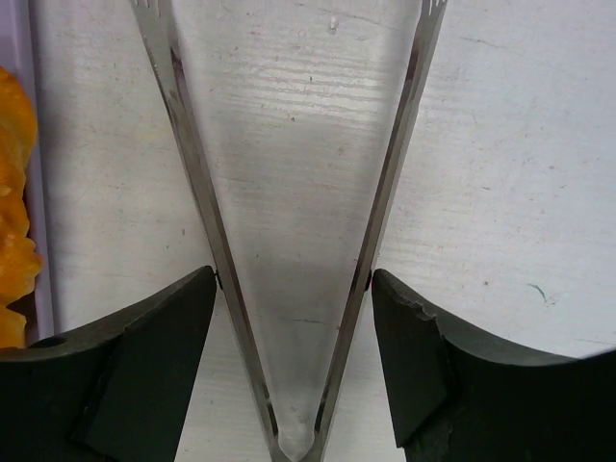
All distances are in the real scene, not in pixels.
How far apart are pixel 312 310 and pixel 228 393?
6.3 centimetres

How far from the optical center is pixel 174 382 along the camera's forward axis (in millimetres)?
109

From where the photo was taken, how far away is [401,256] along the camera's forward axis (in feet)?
0.571

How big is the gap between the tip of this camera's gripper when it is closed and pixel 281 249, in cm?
2.6

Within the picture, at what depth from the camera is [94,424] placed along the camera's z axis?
6.9 cm

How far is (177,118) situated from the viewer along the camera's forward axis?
0.158m

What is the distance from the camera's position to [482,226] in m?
0.170

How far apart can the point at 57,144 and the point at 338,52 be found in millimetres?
125

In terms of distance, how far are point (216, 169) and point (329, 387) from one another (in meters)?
0.121

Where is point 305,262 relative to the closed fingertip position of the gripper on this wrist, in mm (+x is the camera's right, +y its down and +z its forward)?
(5, -5, 25)

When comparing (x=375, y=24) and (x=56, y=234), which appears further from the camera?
(x=56, y=234)

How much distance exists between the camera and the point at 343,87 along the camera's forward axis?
0.507 ft

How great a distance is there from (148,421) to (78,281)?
0.111 m

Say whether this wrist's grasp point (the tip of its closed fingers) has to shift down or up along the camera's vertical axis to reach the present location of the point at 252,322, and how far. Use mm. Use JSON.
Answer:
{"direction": "down", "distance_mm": 25}

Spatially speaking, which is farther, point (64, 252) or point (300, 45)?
point (64, 252)

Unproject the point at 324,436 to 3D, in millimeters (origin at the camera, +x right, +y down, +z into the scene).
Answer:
(9, 107, 200)

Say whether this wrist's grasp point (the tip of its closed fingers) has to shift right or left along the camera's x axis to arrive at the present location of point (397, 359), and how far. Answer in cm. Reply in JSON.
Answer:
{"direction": "right", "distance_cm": 3.3}

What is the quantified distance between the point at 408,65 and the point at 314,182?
0.061 metres

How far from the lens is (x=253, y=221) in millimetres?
169

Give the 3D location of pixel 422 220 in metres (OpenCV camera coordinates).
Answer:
(0.051, -0.007, 0.170)

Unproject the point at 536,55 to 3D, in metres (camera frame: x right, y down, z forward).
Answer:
(0.093, -0.074, 0.152)

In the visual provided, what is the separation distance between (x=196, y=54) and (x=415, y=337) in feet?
0.441

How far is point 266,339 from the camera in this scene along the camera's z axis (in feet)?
0.605

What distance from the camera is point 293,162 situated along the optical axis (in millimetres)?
163
